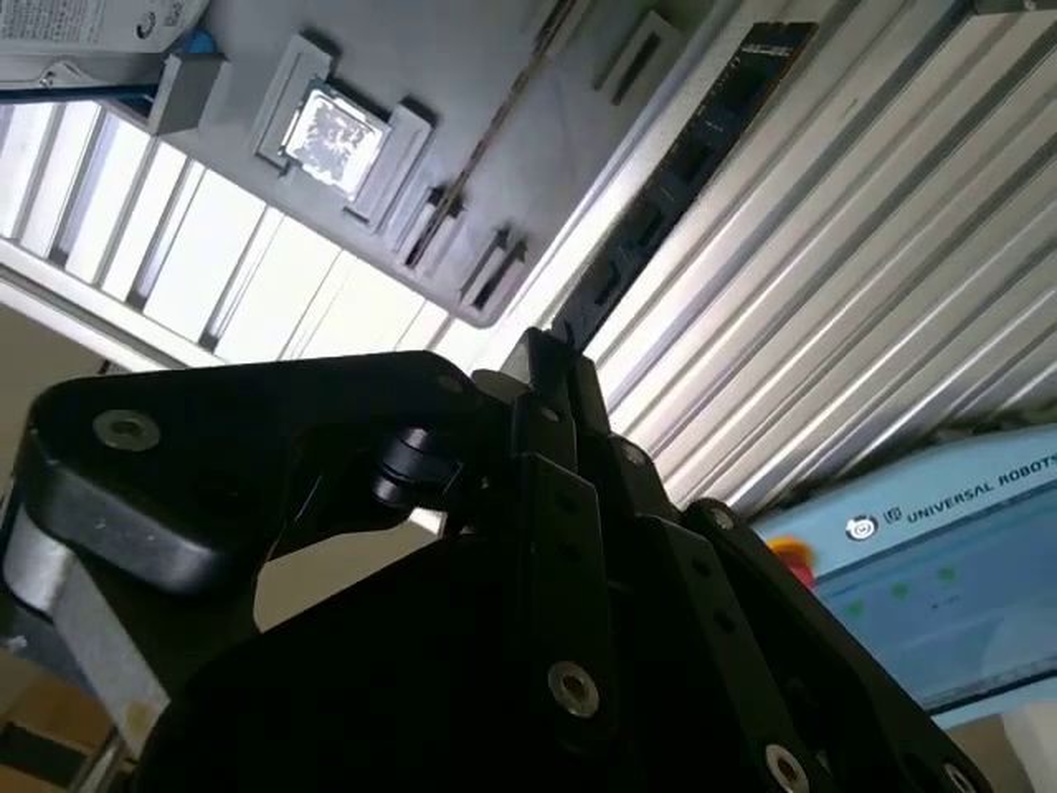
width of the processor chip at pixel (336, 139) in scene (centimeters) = 3.6
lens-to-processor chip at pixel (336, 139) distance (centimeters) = 27.6
